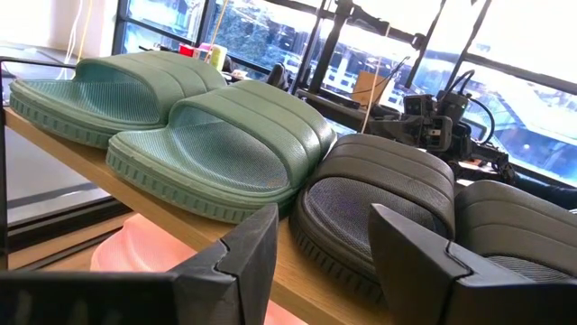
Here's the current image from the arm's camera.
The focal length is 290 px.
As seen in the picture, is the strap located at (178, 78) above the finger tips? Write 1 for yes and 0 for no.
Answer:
1
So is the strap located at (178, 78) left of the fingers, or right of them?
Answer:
left
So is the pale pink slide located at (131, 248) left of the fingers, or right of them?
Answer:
left
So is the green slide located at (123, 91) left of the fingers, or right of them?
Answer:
left
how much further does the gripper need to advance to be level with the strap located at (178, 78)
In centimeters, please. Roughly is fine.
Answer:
approx. 14 cm
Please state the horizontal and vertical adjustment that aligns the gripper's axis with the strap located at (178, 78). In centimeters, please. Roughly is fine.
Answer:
left by 10 cm / up by 4 cm
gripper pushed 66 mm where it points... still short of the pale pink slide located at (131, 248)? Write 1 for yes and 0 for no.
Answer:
1
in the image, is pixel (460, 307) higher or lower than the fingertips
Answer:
lower
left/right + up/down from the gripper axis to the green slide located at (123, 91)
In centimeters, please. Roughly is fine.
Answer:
left by 14 cm / up by 3 cm
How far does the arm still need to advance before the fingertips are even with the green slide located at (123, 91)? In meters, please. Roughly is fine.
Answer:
approx. 0.13 m
